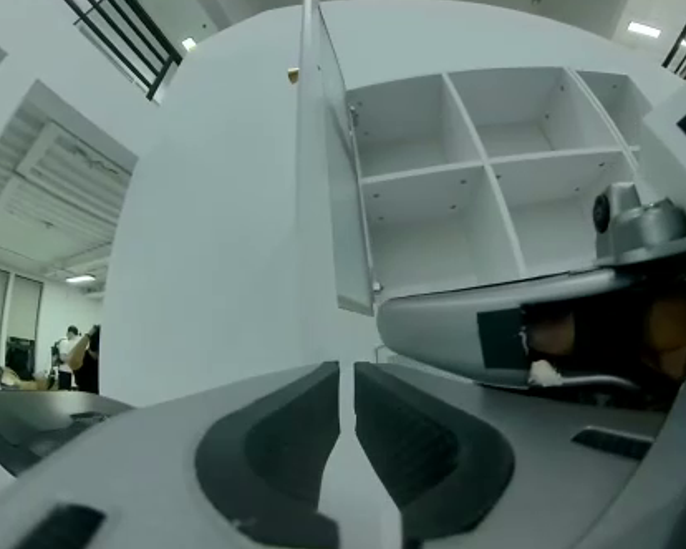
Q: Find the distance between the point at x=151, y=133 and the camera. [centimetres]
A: approximately 122.1 centimetres
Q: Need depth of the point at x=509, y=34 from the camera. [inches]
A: approximately 30.6 inches
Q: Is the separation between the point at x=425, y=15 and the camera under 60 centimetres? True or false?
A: false
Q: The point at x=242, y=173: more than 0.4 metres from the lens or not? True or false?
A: true
